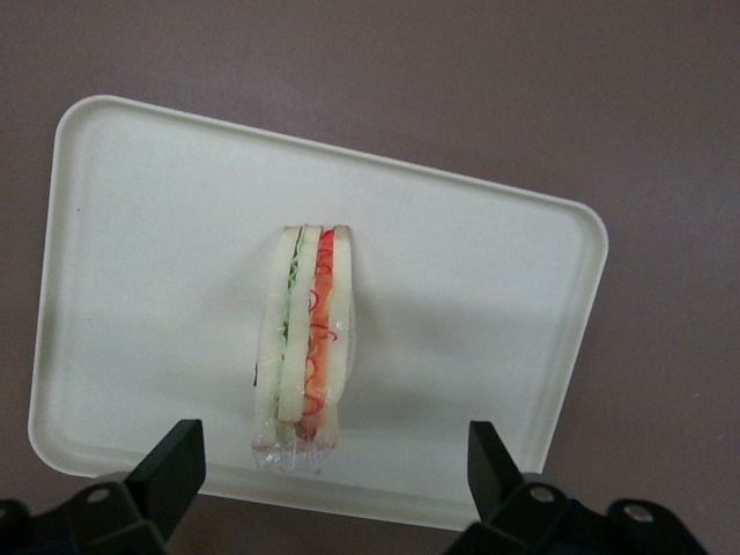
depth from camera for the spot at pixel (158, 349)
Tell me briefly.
Roughly 0.322 m.

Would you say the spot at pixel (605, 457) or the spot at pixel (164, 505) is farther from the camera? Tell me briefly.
That's the spot at pixel (605, 457).

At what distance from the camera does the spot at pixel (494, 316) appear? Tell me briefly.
Around 0.332 m.

